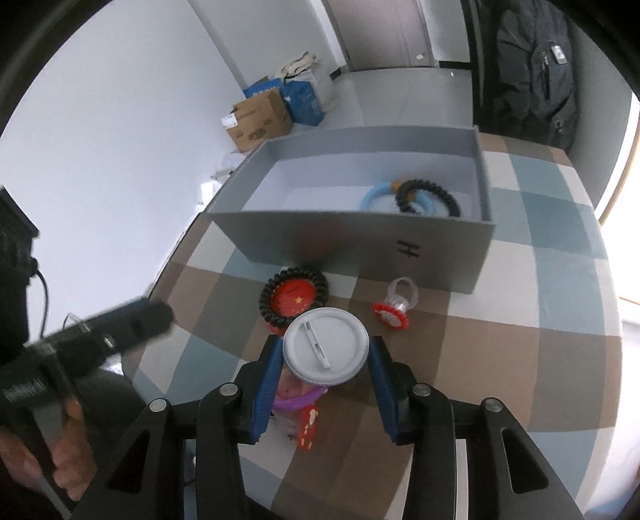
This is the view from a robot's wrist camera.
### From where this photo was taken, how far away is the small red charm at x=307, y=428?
112 millimetres

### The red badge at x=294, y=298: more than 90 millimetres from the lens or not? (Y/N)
Y

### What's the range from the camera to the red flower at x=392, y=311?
127 millimetres

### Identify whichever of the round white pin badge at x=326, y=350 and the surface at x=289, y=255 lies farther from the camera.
the surface at x=289, y=255

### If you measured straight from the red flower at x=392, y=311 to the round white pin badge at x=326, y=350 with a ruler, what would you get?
41 millimetres

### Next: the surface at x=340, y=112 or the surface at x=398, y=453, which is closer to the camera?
the surface at x=398, y=453

